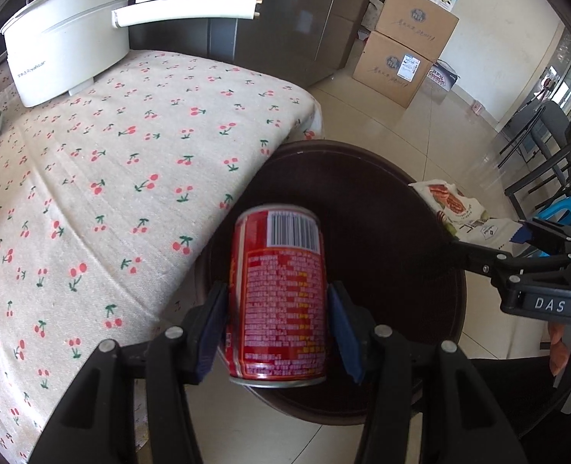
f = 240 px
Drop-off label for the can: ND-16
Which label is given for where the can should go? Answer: ND-16
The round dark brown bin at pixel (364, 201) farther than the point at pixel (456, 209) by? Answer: 110 millimetres.
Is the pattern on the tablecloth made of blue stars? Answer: No, it's small red cherries with green leaves.
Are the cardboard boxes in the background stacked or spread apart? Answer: Stacked.
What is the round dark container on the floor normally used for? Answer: It is normally used for holding trash.
